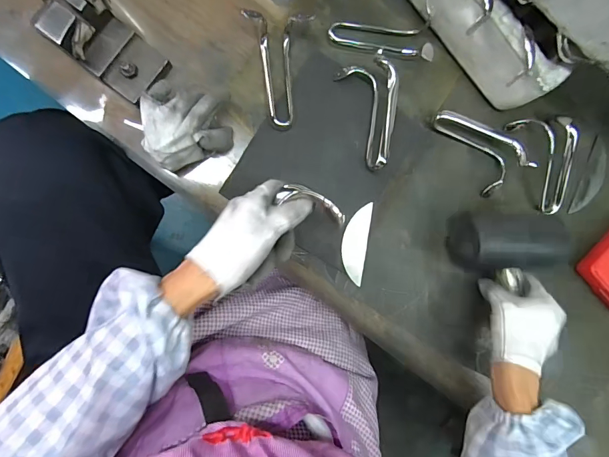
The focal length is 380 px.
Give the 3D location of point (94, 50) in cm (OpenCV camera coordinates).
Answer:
(-21.8, -18.5, 39.7)

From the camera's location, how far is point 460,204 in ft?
1.588

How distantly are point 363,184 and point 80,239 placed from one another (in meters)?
0.317

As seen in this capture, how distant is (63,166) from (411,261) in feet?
1.314

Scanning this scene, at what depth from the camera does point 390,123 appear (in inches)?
16.86

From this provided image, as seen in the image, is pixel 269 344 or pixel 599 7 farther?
pixel 269 344

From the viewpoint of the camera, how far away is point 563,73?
0.398 meters

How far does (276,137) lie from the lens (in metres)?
0.448

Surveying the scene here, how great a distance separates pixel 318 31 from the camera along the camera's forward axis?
45.7 cm

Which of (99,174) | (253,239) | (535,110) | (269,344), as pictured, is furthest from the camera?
(535,110)

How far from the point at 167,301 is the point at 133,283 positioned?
30 millimetres

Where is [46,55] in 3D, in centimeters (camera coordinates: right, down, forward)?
(-28.1, -18.9, 41.7)

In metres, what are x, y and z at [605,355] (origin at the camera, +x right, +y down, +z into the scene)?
(0.408, 0.173, 0.510)

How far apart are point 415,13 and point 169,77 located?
302mm

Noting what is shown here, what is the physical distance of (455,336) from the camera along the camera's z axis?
19.19 inches

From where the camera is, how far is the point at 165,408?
0.400m

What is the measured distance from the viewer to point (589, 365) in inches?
20.16

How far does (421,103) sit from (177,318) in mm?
381

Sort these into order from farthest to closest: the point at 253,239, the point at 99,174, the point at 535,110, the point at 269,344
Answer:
the point at 535,110 > the point at 269,344 > the point at 99,174 > the point at 253,239

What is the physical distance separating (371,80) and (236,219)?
24.9 cm

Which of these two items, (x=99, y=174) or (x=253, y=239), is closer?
(x=253, y=239)

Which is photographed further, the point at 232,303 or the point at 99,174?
the point at 232,303

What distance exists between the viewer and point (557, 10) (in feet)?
1.132
